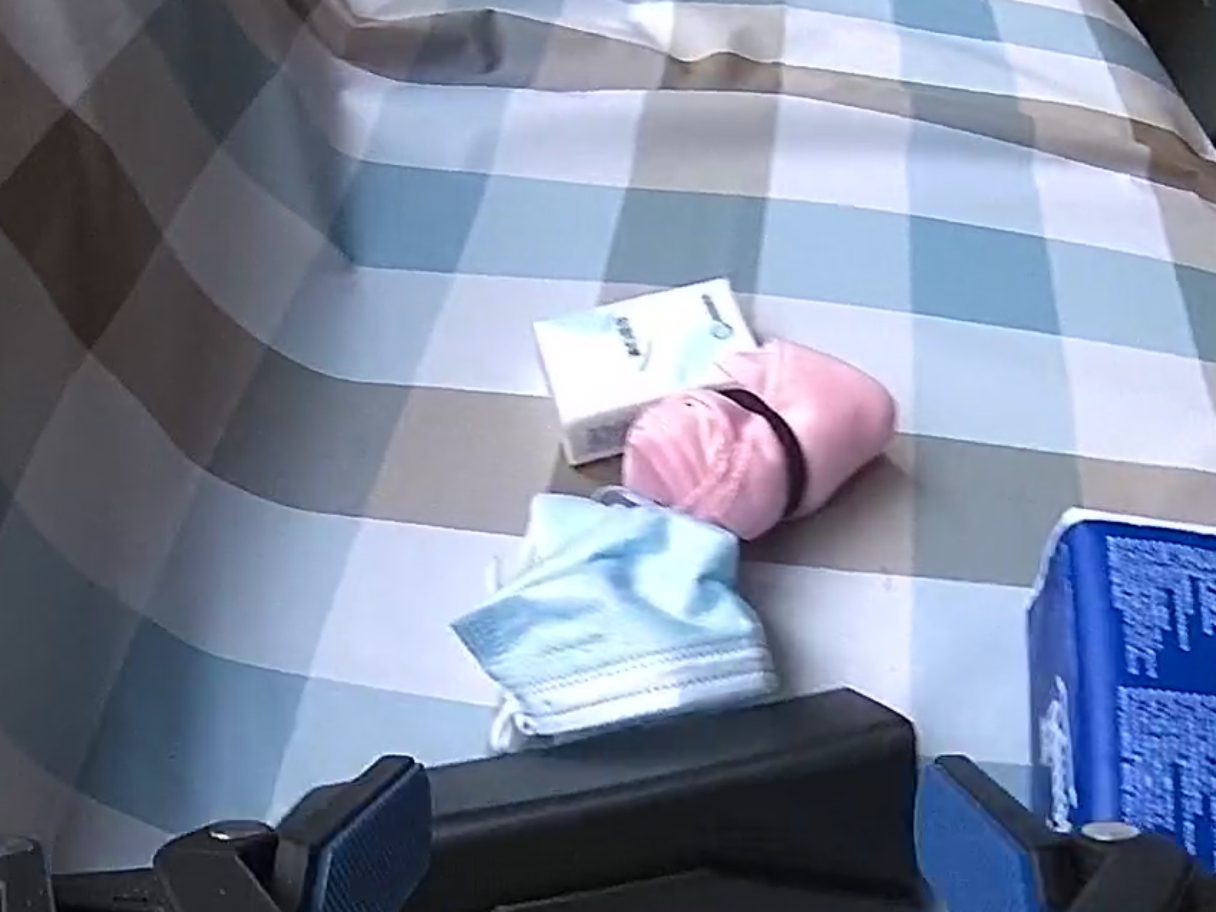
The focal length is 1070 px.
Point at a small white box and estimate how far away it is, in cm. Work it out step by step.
Pixel: (611, 359)
Edge pixels: (552, 394), (753, 340)
Size in pixels = √((753 − 552)² + (394 − 340)²) = 208 px
True size ≈ 6.9 cm
Distance from the camera = focal length × true size ÷ size in pixels = 1070 × 6.9 ÷ 208 = 35.5 cm
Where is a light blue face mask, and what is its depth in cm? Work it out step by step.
Pixel: (618, 618)
Edge pixels: (458, 635), (732, 581)
Size in pixels = √((732 − 458)² + (635 − 581)²) = 279 px
True size ≈ 7.6 cm
Distance from the camera = focal length × true size ÷ size in pixels = 1070 × 7.6 ÷ 279 = 29.1 cm
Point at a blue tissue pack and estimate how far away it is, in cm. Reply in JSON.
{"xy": [1200, 696], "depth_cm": 24.7}
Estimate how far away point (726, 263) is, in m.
0.42
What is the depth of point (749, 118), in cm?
45.5
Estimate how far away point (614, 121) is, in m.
0.46
